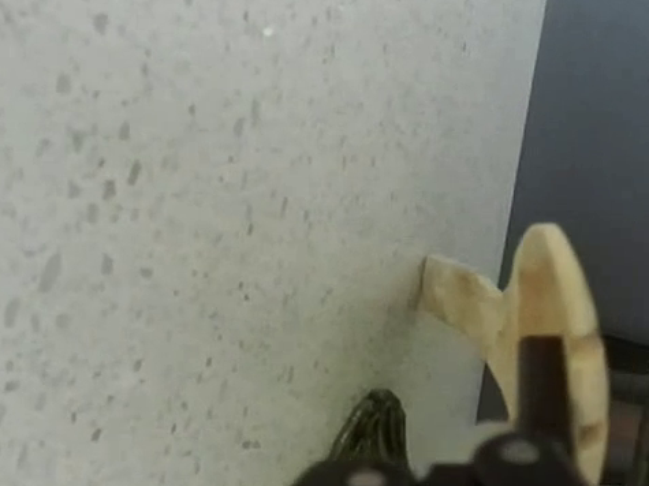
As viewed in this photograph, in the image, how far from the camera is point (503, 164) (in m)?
0.555

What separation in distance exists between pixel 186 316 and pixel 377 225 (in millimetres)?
134

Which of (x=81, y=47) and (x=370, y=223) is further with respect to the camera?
(x=370, y=223)

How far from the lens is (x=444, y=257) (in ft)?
1.522

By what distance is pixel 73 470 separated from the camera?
201mm

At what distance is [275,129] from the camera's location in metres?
0.254

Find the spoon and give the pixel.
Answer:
[556, 290]

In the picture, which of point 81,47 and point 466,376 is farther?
point 466,376

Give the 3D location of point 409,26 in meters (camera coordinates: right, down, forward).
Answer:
(0.029, -0.073, 0.339)

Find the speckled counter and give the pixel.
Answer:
[38,126]

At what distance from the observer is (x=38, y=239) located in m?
0.176

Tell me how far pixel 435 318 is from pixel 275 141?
0.774 feet

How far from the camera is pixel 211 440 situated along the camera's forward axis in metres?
0.257

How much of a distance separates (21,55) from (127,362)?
0.072 meters

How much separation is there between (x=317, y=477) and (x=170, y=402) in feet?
0.386

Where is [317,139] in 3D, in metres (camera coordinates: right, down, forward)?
(-0.001, -0.028, 0.281)

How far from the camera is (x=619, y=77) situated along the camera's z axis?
56.1 centimetres

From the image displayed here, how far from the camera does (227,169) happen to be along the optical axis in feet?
0.768

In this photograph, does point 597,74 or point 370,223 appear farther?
point 597,74
